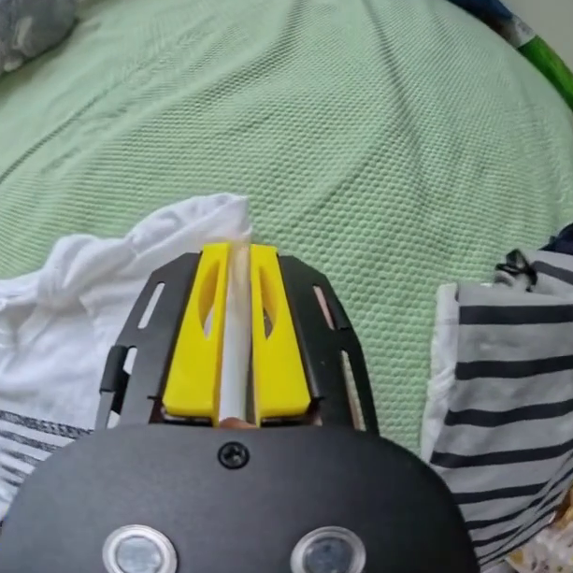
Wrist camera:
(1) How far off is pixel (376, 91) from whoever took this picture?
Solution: 22 cm
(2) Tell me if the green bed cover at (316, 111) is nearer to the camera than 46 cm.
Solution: yes
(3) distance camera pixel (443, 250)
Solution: 20 cm
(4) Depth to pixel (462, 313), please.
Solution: 14 cm
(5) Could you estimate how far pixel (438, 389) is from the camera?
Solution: 15 cm
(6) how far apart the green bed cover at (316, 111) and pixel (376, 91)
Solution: 8 cm
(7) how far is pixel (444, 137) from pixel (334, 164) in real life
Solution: 14 cm
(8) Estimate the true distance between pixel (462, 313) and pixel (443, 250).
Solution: 8 cm
